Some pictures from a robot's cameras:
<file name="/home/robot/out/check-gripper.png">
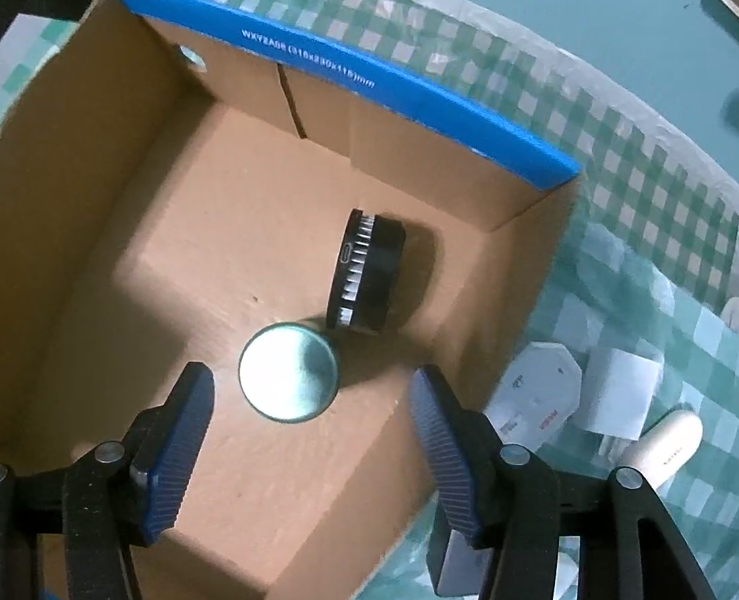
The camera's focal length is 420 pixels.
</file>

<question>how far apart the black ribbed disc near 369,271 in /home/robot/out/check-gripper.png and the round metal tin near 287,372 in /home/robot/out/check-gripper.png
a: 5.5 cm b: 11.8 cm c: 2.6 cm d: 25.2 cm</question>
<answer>a</answer>
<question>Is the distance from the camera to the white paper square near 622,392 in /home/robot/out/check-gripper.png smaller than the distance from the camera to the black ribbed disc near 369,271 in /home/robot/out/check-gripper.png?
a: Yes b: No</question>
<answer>b</answer>
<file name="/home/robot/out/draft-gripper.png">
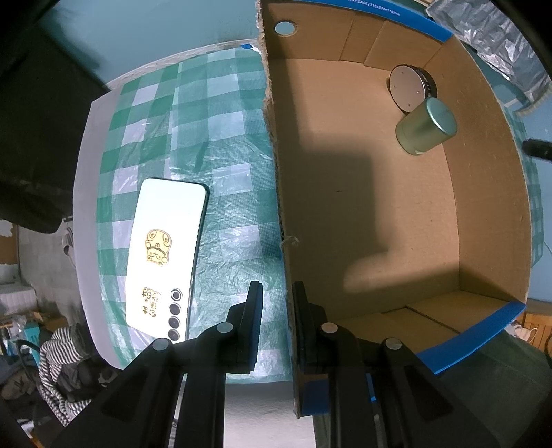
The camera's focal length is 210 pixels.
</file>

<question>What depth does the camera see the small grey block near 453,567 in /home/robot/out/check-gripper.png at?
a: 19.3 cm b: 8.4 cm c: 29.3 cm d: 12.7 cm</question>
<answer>a</answer>
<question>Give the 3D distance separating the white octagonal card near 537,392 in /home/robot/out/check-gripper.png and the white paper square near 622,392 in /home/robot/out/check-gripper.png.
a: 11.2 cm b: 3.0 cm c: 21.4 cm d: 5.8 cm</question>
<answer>d</answer>
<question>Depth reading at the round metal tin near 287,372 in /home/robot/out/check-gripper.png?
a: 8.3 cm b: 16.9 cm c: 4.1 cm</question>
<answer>b</answer>
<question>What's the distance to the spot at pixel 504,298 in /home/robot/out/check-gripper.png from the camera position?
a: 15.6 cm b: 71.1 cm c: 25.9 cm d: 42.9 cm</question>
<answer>a</answer>
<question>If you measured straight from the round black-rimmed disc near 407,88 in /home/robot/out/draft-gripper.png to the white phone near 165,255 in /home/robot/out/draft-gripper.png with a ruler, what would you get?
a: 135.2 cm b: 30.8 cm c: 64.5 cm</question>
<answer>b</answer>
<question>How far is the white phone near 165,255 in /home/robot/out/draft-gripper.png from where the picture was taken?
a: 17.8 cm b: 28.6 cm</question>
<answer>a</answer>
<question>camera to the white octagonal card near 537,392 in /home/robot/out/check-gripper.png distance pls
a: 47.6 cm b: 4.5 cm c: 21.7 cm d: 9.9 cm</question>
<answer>c</answer>
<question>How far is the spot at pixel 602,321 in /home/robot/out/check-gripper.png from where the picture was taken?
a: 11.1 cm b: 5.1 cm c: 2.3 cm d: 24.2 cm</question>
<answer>d</answer>
